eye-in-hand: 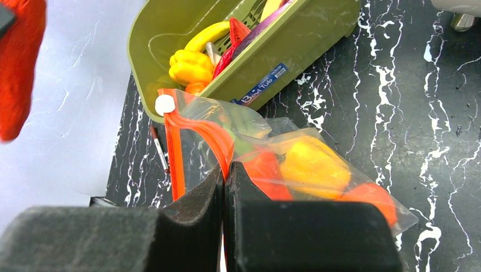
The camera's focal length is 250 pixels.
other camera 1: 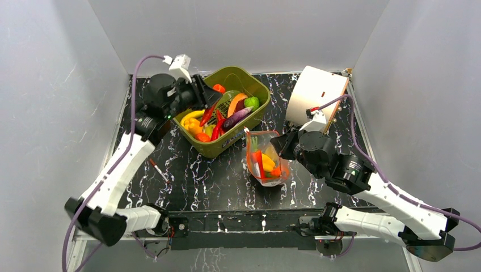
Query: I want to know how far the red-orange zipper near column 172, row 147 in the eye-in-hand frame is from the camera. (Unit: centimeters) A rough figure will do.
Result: Measured from the camera, the red-orange zipper near column 172, row 147 in the eye-in-hand frame is 20 centimetres away.
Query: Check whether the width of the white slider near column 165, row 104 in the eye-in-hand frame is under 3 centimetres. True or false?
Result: True
